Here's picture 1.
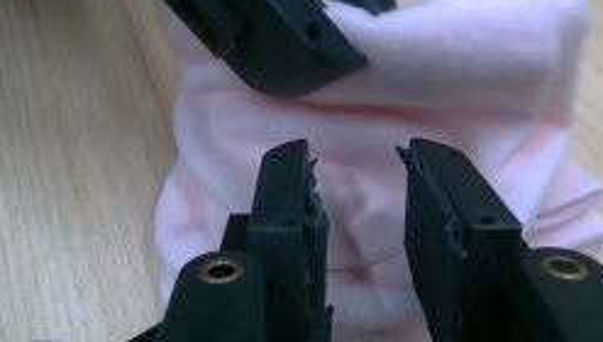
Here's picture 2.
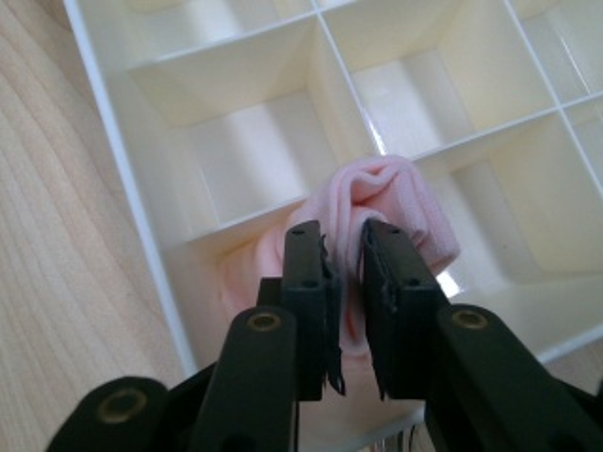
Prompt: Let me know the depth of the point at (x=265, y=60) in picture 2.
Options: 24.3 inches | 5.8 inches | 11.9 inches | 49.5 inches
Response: 5.8 inches

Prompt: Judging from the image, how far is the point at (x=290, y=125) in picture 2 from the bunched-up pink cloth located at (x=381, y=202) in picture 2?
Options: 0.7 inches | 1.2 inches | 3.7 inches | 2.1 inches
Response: 3.7 inches

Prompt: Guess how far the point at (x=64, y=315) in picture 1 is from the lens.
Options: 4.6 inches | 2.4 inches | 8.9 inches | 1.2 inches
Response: 4.6 inches

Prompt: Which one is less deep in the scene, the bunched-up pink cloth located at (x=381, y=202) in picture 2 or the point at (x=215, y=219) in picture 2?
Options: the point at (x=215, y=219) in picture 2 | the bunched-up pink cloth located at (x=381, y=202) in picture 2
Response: the bunched-up pink cloth located at (x=381, y=202) in picture 2

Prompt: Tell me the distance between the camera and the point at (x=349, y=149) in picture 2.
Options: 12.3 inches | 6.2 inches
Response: 6.2 inches

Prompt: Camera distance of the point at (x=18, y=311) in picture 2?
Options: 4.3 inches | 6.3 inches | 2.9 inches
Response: 6.3 inches

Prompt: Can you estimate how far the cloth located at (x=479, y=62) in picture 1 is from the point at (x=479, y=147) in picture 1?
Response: 0.9 inches.

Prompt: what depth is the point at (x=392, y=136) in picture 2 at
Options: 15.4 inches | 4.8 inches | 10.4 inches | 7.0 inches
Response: 7.0 inches

